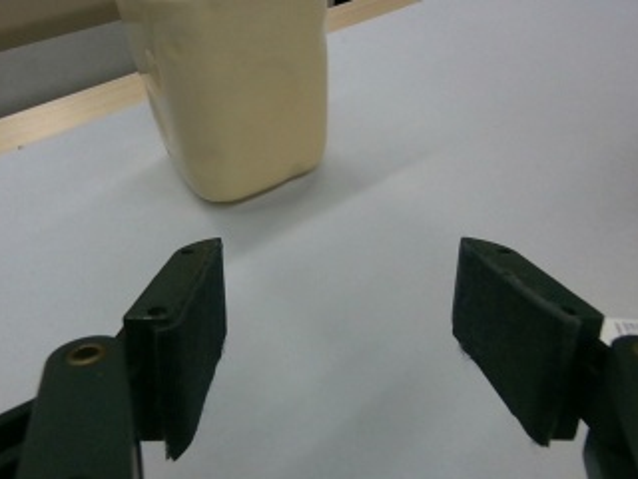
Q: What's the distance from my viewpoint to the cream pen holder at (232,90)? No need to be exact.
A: Around 191 mm.
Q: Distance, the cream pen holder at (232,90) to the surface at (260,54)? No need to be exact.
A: Around 20 mm.
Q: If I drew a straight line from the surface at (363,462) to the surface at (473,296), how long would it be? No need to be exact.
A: Around 89 mm.
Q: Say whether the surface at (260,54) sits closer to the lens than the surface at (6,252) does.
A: Yes.
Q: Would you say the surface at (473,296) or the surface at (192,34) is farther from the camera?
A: The surface at (192,34).
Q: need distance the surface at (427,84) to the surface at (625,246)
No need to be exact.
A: Around 189 mm.
